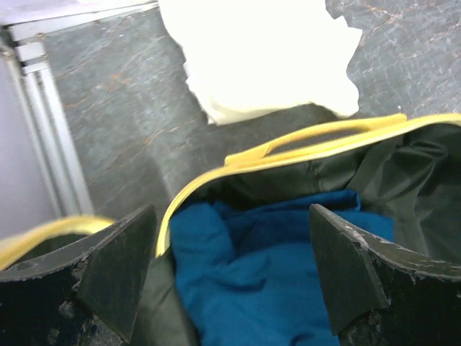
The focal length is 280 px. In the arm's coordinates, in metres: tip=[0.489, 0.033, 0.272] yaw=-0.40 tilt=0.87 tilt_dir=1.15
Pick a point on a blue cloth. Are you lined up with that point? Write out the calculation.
Blue cloth: pixel (248, 286)
Going straight down, the gripper lands at: (229, 186)
Offset right in the image ≈ 0.018 m
Offset up in the image ≈ -0.098 m
Image right, in the arm's axes = (cos(yaw), sin(yaw)) = (cos(-0.40), sin(-0.40)) = (0.921, -0.389)
Image up, in the arm's axes = (-sin(yaw), cos(yaw)) = (0.389, 0.921)
Move = offset right × image right + offset up × image up = 0.018 × (0.921, -0.389) + (-0.098) × (0.389, 0.921) = (-0.022, -0.097) m
New position = tip + move = (0.489, 0.033) + (-0.022, -0.097) = (0.467, -0.064) m
Length of the move = √((-0.022)² + (-0.097)²) = 0.099 m
Lined up (within 0.02 m)? 0.099 ≥ 0.02, so no
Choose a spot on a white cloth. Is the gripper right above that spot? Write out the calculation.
White cloth: pixel (261, 57)
Going straight down, the gripper lands at: (229, 186)
Offset right in the image ≈ 0.043 m
Offset up in the image ≈ 0.166 m
Image right, in the arm's axes = (cos(yaw), sin(yaw)) = (cos(-0.40), sin(-0.40)) = (0.921, -0.389)
Image up, in the arm's axes = (-sin(yaw), cos(yaw)) = (0.389, 0.921)
Move = offset right × image right + offset up × image up = 0.043 × (0.921, -0.389) + 0.166 × (0.389, 0.921) = (0.104, 0.136) m
New position = tip + move = (0.489, 0.033) + (0.104, 0.136) = (0.593, 0.169) m
Length of the move = √(0.104² + 0.136²) = 0.171 m
Lined up (within 0.02 m)? 0.171 ≥ 0.02, so no
